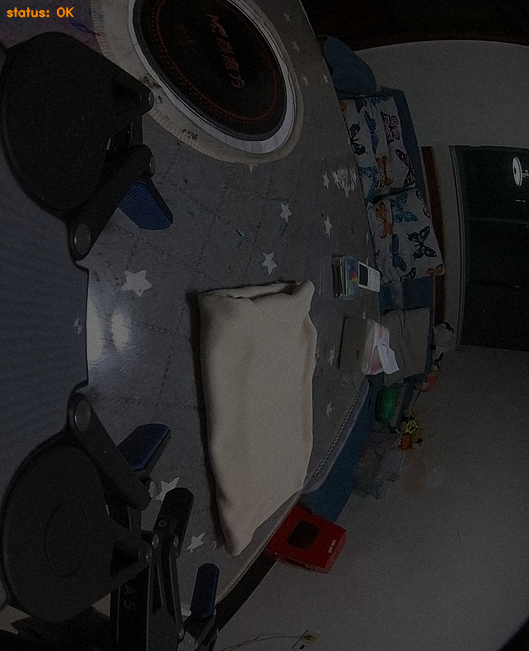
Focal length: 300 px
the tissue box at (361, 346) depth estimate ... 0.46 m
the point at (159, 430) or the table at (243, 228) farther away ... the table at (243, 228)
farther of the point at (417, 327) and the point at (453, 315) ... the point at (453, 315)
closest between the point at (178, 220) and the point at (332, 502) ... the point at (178, 220)
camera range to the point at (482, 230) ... 2.02 m
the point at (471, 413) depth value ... 1.98 m
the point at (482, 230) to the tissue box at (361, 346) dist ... 2.70 m
